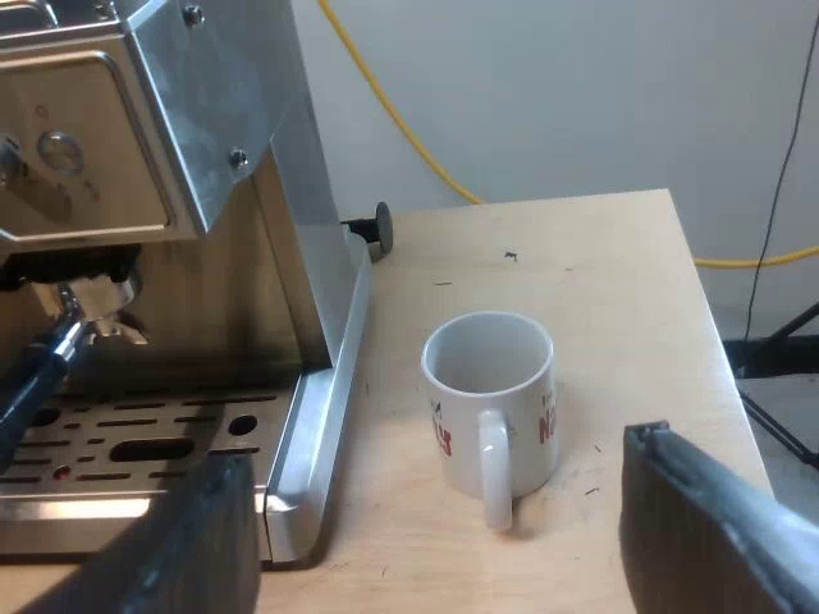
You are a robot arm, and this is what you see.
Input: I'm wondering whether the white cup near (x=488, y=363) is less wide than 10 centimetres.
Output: yep
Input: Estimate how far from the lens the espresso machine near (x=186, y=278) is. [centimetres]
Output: The depth is 51 centimetres.
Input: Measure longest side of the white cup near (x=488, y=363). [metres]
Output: Maybe 0.14 metres.
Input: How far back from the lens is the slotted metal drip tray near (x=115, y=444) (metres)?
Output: Its depth is about 0.51 metres.
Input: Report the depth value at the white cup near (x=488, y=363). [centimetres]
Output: That's 53 centimetres.
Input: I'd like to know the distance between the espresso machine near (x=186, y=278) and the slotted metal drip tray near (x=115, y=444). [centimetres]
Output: Around 12 centimetres, point to point.
